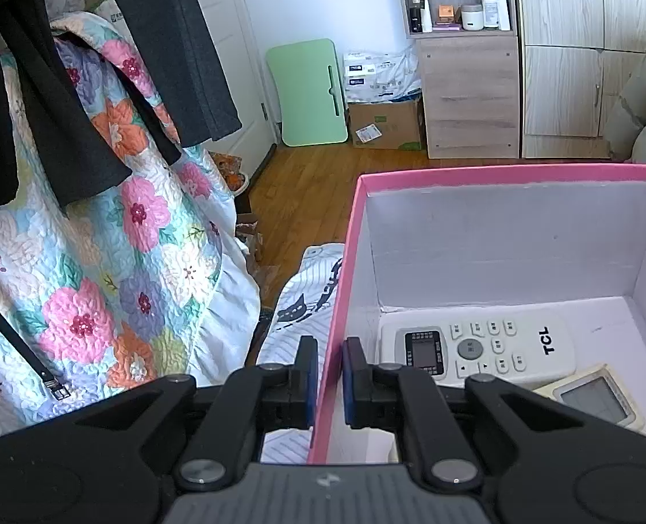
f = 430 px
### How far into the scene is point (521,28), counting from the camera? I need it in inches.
Approx. 57.0 in.

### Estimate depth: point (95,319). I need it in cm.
Approx. 67.0 cm.

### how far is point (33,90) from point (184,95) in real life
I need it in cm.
Approx. 30.9 cm.

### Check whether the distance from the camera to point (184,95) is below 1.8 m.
Yes.

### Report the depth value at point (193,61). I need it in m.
Approx. 0.730 m.

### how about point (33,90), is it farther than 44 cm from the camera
Yes.

